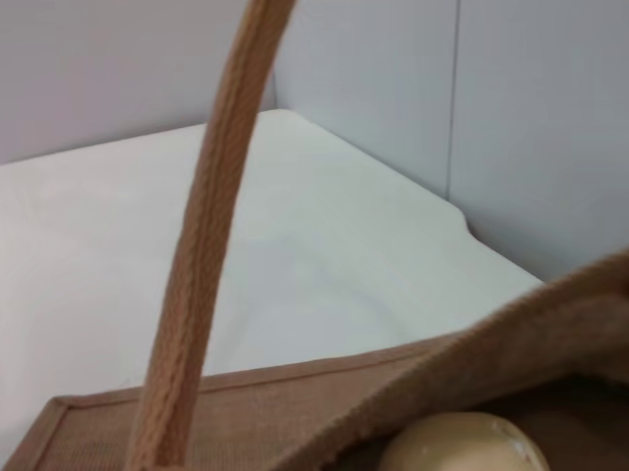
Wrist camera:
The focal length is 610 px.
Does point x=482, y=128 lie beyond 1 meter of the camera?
no
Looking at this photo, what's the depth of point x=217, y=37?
0.842 meters
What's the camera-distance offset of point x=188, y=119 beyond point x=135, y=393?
0.502 meters
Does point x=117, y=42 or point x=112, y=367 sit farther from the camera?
point x=117, y=42
